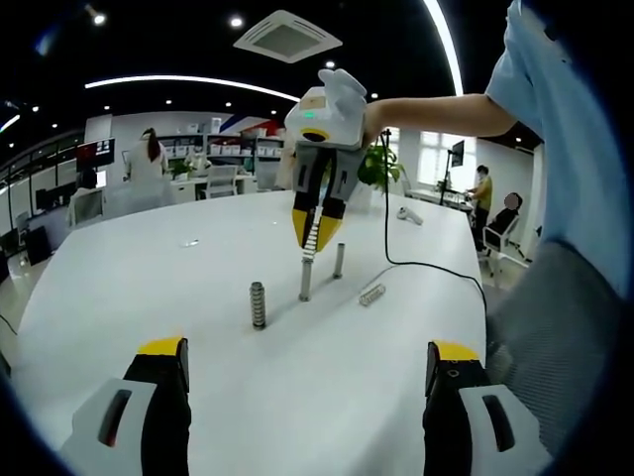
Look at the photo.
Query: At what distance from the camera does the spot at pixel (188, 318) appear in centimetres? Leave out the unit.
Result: 21.8
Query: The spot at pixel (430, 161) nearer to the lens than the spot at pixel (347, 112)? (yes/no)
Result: No
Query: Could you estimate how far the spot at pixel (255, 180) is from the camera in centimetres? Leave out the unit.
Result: 311.9
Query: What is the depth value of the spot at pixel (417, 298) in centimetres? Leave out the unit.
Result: 29.3
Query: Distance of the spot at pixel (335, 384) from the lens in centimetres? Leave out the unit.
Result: 16.0
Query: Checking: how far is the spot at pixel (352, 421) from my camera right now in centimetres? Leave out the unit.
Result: 12.3
